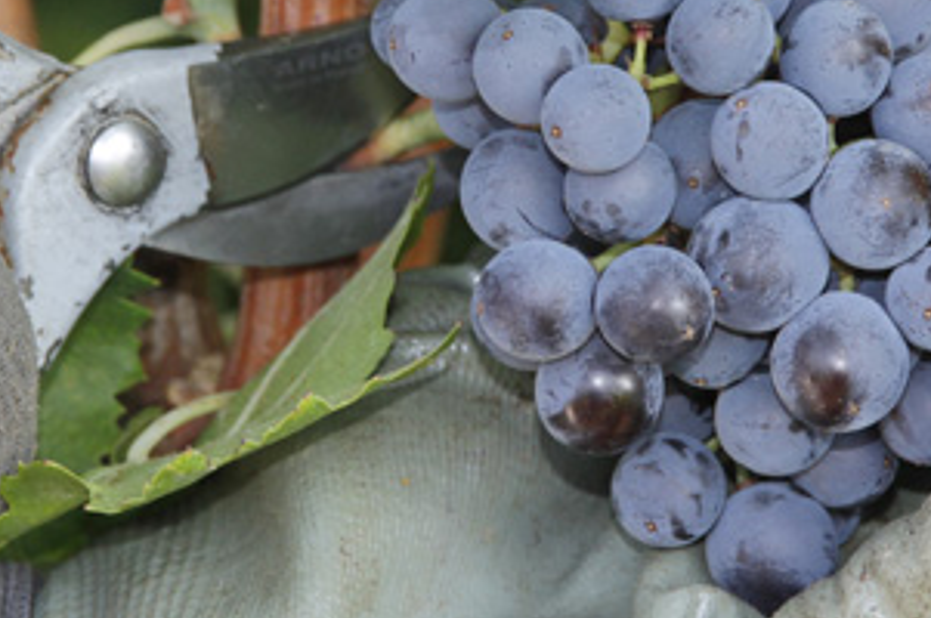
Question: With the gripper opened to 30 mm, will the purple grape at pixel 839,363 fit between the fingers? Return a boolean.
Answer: True

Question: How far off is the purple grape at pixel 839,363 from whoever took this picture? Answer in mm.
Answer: Approximately 410 mm

